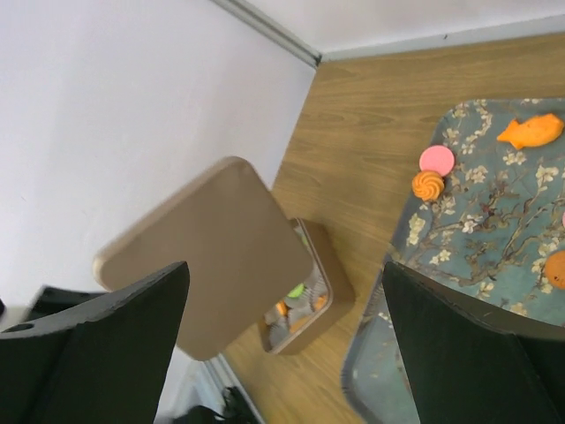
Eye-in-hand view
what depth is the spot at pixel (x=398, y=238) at 488 millimetres
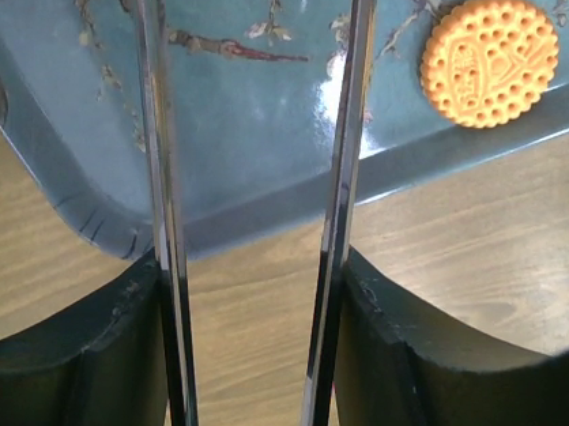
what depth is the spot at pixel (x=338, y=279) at 123 millimetres
